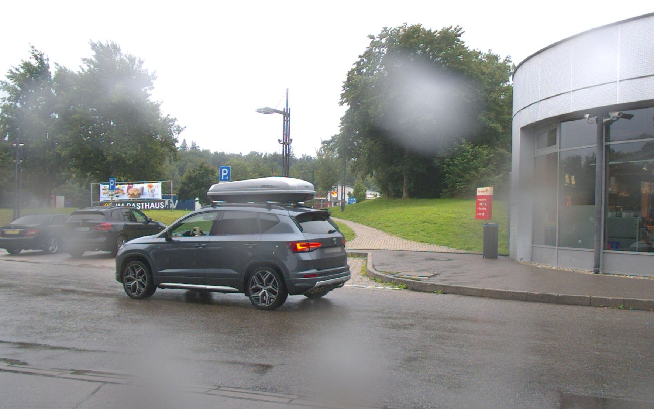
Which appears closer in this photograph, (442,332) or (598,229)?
(442,332)

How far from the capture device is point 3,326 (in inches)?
313

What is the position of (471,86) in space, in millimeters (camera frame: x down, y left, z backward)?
(-7931, -10191, -41813)

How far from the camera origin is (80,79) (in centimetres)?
4911

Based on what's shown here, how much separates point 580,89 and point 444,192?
30123mm

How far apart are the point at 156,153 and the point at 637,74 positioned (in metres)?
44.9

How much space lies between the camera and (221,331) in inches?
298

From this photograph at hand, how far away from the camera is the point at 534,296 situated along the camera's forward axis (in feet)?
33.4

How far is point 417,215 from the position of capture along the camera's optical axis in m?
31.5

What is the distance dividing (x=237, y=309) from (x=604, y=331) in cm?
530

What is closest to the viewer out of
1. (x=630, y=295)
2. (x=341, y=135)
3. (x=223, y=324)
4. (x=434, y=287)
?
(x=223, y=324)

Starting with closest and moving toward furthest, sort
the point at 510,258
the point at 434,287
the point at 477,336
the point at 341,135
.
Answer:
the point at 477,336 → the point at 434,287 → the point at 510,258 → the point at 341,135

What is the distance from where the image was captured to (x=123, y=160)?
5155 centimetres

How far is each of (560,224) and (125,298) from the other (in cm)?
1064

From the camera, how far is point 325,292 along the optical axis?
9.04 m

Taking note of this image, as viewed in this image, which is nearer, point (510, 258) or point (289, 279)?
point (289, 279)

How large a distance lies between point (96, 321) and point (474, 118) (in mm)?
39540

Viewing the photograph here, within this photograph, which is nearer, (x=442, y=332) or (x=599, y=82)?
(x=442, y=332)

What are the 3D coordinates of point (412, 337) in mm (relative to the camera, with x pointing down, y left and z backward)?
(1573, -1057, -7395)

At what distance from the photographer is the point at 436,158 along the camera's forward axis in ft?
140

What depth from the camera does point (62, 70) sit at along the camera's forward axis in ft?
161

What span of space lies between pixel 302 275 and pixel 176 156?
48834 millimetres

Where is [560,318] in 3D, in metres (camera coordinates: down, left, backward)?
(1.59, -3.43, -8.70)
